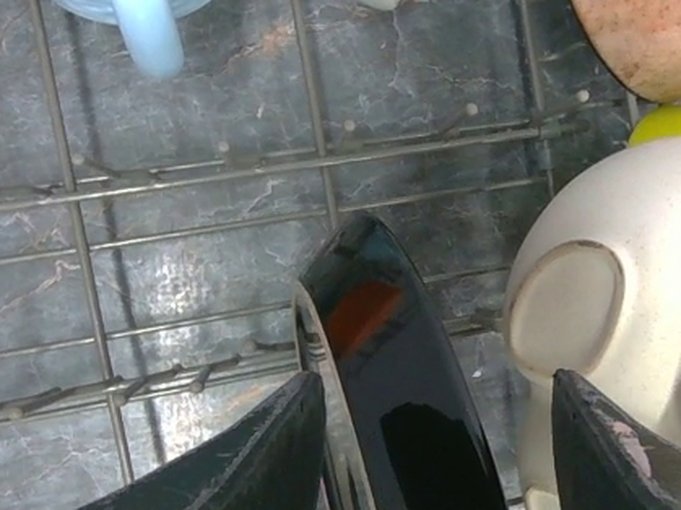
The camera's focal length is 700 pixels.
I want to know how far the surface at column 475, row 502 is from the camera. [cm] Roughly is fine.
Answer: 13 centimeters
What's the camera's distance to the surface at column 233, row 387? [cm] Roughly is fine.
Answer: 36 centimeters
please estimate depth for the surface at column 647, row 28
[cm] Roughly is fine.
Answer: 26 centimeters
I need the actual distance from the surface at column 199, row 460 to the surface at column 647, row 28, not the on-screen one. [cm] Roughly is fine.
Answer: 24 centimeters
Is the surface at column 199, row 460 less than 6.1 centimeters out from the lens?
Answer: No
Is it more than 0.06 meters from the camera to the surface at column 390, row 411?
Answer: Yes
